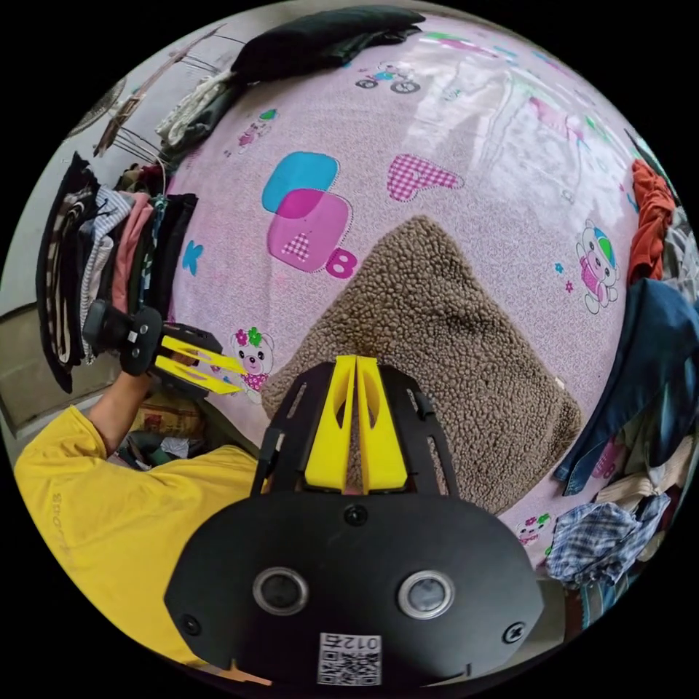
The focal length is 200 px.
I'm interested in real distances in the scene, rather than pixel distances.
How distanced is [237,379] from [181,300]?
280 millimetres

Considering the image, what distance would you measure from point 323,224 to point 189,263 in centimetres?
38.0

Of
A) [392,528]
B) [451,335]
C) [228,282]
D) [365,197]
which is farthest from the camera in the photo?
[228,282]

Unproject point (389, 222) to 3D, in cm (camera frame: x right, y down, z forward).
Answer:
(5.4, -18.4, 24.4)

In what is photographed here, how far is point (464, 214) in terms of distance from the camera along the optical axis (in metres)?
0.21

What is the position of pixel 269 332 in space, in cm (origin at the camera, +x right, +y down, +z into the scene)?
(-14.4, -4.2, 34.3)

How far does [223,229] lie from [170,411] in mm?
2044

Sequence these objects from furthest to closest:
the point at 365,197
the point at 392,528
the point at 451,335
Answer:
the point at 365,197 > the point at 451,335 > the point at 392,528

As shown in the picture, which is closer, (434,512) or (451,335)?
(434,512)

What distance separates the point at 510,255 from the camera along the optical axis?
20.1 cm

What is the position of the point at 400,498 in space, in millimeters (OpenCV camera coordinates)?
(14, 39, 48)

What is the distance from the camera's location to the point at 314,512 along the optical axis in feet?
0.14

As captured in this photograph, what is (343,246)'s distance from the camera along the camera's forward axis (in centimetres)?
27.3

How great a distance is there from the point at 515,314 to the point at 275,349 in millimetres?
375

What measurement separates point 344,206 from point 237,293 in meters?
0.25

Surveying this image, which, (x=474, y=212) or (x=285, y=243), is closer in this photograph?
(x=474, y=212)

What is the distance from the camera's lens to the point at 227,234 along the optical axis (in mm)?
336

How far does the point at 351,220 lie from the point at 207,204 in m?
0.39

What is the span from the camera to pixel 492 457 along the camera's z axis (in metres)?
0.17

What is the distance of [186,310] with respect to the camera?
0.42 metres

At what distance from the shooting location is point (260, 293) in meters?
0.33

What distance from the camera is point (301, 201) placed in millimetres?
275

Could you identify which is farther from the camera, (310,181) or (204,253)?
(204,253)
